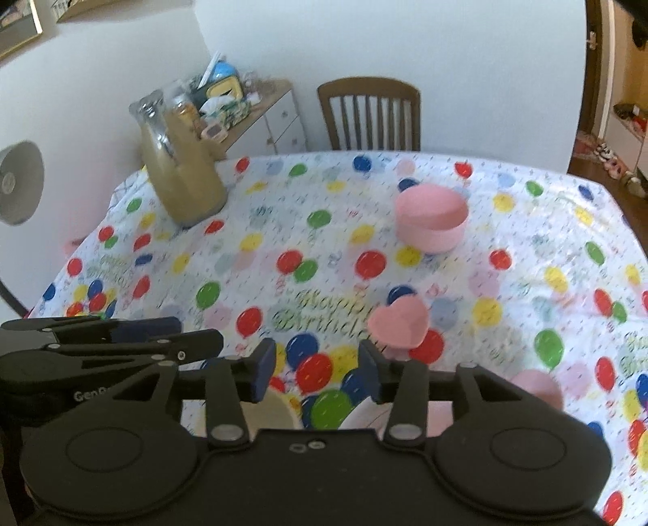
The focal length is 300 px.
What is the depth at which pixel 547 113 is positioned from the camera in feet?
2.832

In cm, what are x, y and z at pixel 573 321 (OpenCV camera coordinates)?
(35.2, 6.3, 30.0)

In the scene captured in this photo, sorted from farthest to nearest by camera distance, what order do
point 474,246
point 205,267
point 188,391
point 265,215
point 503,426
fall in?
point 265,215 > point 205,267 > point 474,246 > point 188,391 > point 503,426

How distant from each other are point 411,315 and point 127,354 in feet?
1.063

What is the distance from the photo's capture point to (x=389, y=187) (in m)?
0.550

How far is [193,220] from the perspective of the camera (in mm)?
595

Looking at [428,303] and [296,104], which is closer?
[428,303]

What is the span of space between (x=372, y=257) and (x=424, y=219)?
0.104 m

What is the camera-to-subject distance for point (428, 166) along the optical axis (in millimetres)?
565

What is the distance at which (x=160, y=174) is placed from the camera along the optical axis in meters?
0.515

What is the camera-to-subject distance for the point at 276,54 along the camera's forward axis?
1041 mm

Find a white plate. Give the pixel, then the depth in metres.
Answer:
(359, 417), 0.277 metres

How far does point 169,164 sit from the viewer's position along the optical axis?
0.500 metres

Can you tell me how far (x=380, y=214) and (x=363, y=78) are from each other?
2.803 feet

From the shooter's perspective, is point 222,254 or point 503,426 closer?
point 503,426

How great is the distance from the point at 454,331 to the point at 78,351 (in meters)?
0.371

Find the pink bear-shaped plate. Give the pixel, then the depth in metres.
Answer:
[535,387], 0.227 metres

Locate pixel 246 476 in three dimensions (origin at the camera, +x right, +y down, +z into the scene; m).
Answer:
(-0.013, 0.036, 0.044)

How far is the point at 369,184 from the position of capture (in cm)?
56.5
